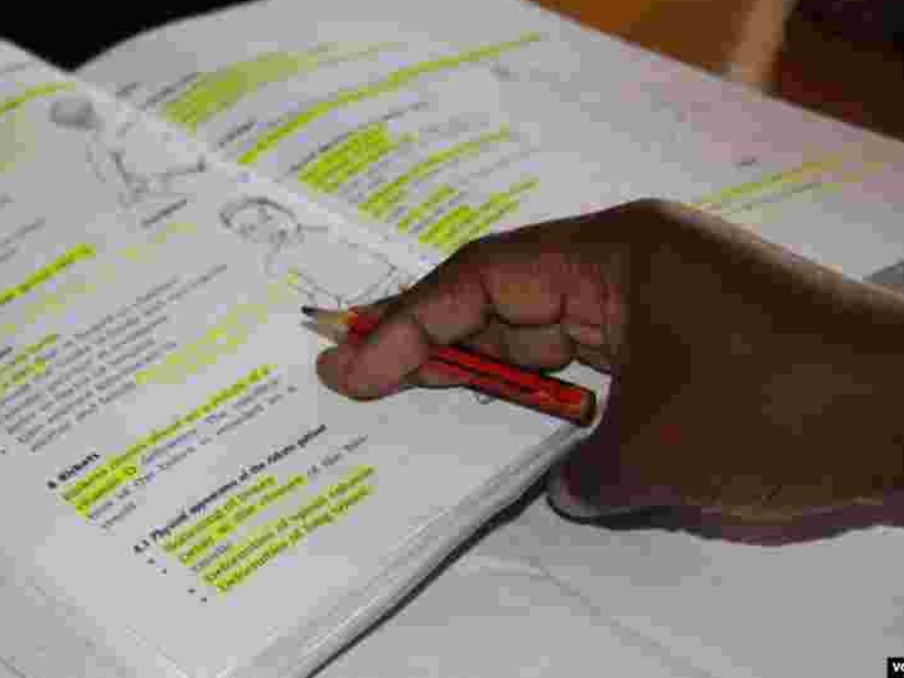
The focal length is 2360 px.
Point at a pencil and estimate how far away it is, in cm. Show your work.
Position in the image: (479, 371)
Edges: (300, 309), (595, 412)
Apparent size = √((595 - 300)² + (412 - 309)²) = 312 px
Physical size ≈ 8.8 cm
Depth = focal length × physical size / apparent size = 2360 × 8.8 / 312 = 66.6 cm
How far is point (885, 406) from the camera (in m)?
0.62
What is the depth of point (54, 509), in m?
0.64
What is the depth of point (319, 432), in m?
0.66
